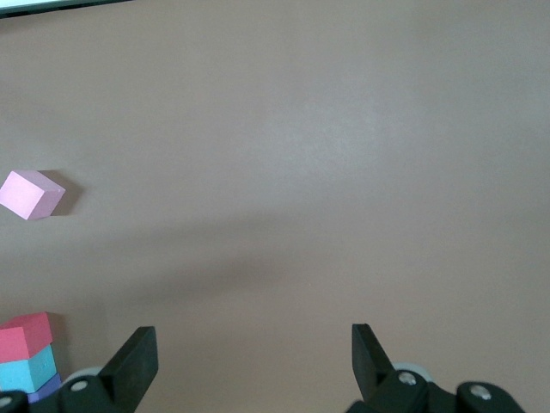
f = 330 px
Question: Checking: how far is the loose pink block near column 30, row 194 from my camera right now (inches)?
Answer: 21.5 in.

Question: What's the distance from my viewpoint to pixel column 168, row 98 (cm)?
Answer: Approximately 59.1 cm.

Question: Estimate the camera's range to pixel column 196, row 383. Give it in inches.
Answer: Pixel column 196, row 383 sits about 25.2 in away.

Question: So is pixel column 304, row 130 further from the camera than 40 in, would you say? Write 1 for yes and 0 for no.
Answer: 0

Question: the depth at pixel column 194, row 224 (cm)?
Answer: Maybe 61.2 cm.

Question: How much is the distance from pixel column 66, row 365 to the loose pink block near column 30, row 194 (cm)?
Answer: Approximately 33.7 cm.

